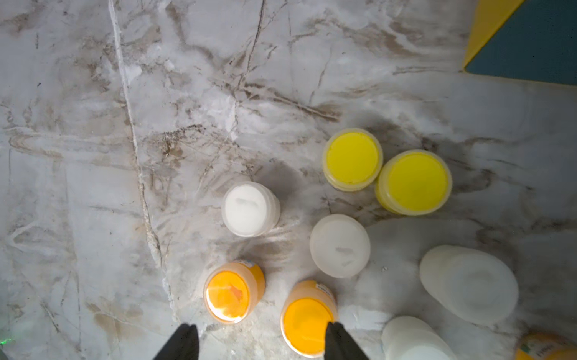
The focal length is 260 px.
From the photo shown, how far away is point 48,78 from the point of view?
0.242 meters

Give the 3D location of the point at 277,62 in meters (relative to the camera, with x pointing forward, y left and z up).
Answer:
(0.205, 0.009, 0.085)

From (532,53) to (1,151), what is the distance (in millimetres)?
441

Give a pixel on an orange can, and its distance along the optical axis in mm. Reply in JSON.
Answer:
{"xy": [306, 319], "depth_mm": 147}

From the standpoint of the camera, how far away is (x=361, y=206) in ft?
0.602

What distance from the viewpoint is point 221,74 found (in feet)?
0.693

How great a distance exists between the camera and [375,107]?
0.623ft

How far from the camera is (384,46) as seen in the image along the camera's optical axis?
194 millimetres

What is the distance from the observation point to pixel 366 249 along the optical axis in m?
0.149

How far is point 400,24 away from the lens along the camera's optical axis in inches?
7.63

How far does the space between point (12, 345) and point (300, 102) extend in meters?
0.338

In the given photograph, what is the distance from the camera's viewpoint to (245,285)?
0.155 m

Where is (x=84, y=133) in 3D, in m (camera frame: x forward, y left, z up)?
(0.227, 0.194, 0.041)

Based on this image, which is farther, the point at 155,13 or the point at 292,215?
the point at 155,13

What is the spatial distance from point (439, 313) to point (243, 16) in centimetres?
24.6

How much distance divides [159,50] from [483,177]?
0.264m

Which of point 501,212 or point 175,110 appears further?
point 175,110
